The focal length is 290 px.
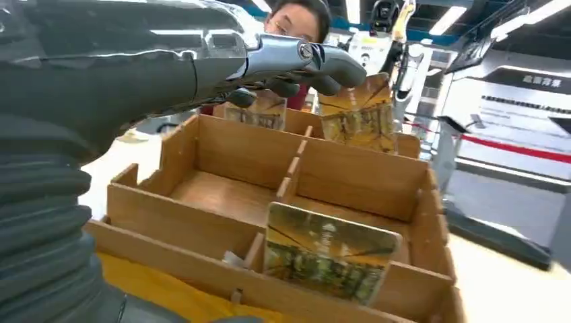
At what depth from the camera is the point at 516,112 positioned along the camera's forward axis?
3.82 m

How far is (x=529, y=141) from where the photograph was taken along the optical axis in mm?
3819

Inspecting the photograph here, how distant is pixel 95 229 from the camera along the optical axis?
14.2 centimetres

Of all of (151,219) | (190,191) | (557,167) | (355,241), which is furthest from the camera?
(557,167)

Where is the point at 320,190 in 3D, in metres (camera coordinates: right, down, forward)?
(0.025, 0.022, 0.234)

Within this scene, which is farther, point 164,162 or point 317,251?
point 164,162

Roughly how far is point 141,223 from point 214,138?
0.10 meters

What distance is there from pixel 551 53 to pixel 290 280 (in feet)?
16.65

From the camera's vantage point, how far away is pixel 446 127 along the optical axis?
280.3 centimetres

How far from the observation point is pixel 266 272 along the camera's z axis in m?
0.15

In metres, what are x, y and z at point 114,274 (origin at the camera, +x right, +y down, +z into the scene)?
(-0.085, 0.054, 0.139)

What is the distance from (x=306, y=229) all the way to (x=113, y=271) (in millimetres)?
98

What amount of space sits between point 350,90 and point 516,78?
4.78 m

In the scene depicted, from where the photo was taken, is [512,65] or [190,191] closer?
[190,191]

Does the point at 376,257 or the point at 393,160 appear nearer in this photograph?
the point at 376,257

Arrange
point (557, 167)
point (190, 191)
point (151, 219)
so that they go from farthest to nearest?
1. point (557, 167)
2. point (190, 191)
3. point (151, 219)

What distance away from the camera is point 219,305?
0.13 meters

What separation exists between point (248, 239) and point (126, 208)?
0.250ft

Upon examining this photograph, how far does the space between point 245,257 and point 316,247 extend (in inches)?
1.98

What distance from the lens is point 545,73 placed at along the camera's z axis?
3722 millimetres

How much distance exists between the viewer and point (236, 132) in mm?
238

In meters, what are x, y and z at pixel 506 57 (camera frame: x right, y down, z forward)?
(2.869, -1.402, 3.777)

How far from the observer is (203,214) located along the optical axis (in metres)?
0.16
